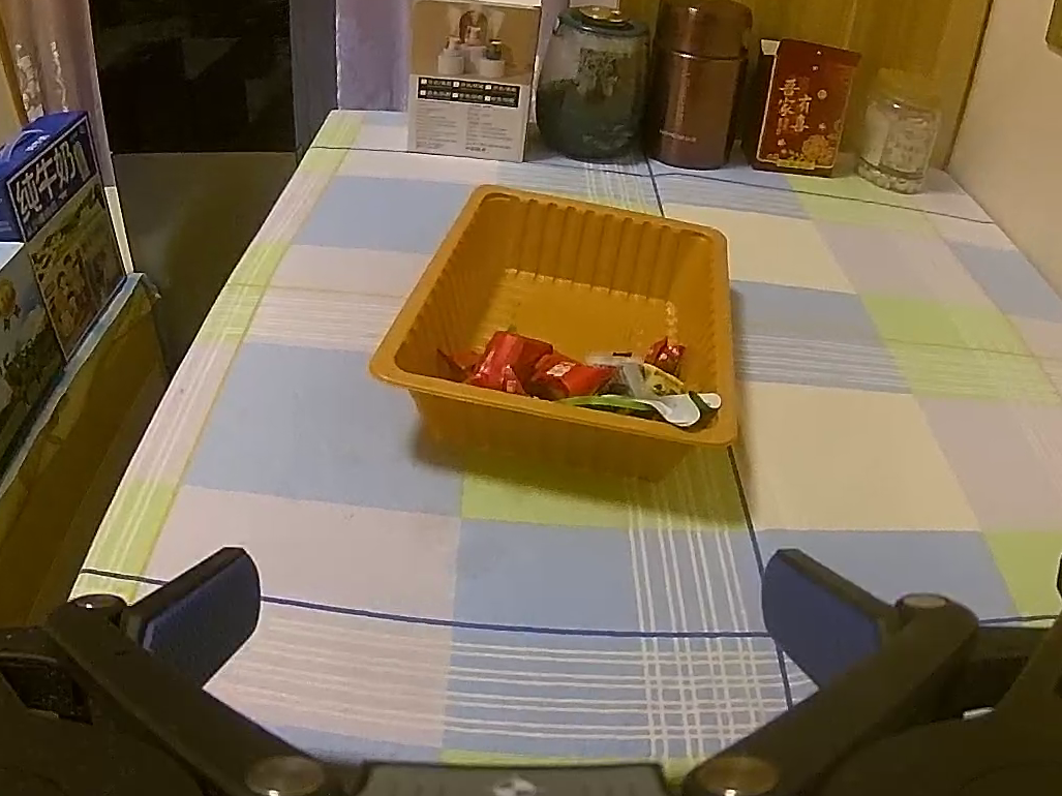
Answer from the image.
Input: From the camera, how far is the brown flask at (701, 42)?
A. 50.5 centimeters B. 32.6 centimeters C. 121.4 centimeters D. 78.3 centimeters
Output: D
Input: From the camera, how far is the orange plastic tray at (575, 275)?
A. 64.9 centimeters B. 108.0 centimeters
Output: A
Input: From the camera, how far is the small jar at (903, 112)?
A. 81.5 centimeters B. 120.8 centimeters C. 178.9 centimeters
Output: A
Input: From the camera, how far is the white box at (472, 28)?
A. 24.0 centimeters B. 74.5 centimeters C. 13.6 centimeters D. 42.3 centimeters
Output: B
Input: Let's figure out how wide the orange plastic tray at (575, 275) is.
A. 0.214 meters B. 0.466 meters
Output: A
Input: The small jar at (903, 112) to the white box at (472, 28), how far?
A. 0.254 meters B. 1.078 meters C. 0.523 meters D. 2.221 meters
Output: C
